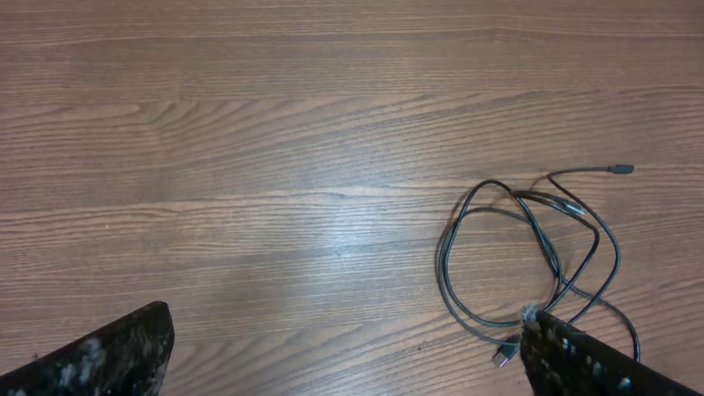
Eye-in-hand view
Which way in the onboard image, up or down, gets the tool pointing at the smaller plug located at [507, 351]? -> down
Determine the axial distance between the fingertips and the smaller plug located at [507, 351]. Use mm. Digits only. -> 236
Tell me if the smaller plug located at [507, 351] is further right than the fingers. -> yes
